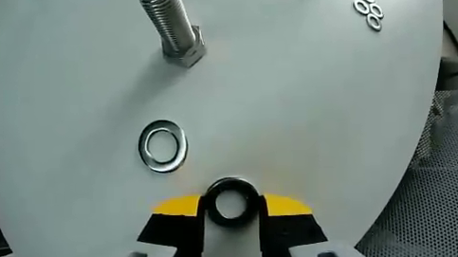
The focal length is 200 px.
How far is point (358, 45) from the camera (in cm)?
14.3
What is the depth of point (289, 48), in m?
0.142
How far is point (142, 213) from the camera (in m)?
0.122
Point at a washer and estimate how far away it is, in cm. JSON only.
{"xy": [159, 126], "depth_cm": 13.3}
